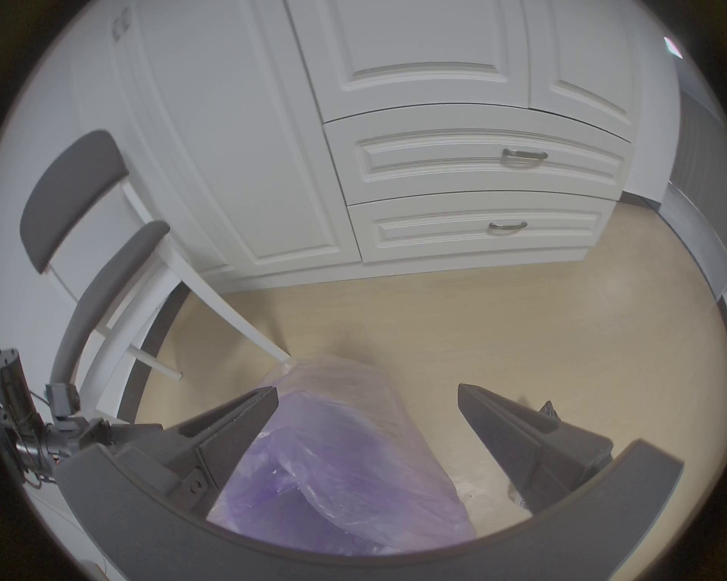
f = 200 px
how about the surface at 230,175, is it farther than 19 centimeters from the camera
yes
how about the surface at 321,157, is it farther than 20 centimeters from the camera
yes
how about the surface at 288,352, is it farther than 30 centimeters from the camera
yes
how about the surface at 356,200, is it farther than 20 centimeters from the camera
yes
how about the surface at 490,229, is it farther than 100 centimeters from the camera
no
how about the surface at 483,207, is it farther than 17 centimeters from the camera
yes
